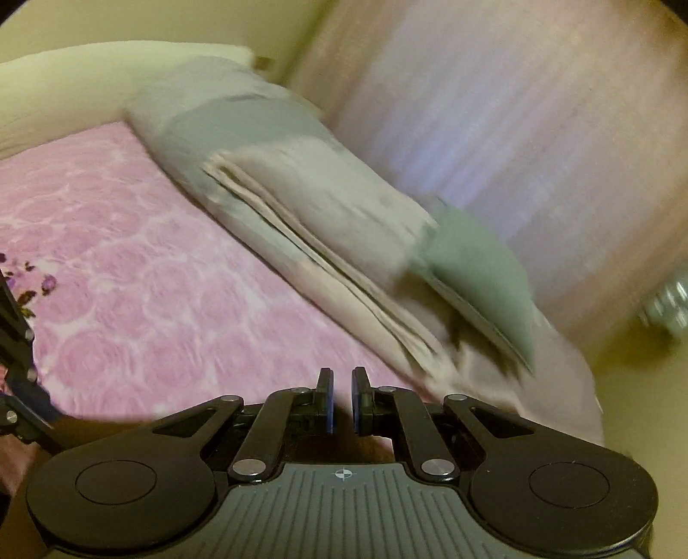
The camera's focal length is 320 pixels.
Input: What's the length of the vector from the pink bedspread at (128, 280) to the surface at (89, 145)? Answer in cm. Roughly is fine. Answer in a sentence.
Output: The 3D distance between the pink bedspread at (128, 280) and the surface at (89, 145) comes to 48 centimetres.
Input: Point to the grey-green pillow, then give the depth in cm.
Output: (477, 275), 58 centimetres
